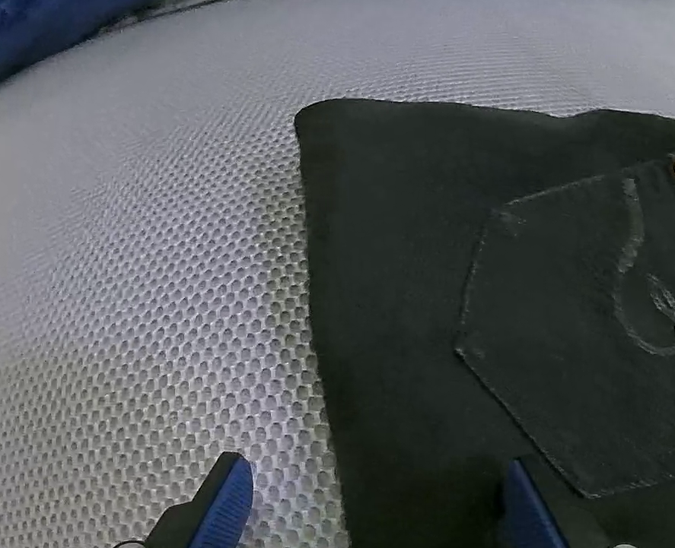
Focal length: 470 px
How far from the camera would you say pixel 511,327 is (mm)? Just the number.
138
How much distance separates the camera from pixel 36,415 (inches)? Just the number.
6.6
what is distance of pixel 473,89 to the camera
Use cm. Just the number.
26.1
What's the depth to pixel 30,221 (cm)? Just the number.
23.3
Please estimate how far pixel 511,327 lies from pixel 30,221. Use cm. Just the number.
25.9
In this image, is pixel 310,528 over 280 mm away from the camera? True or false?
false
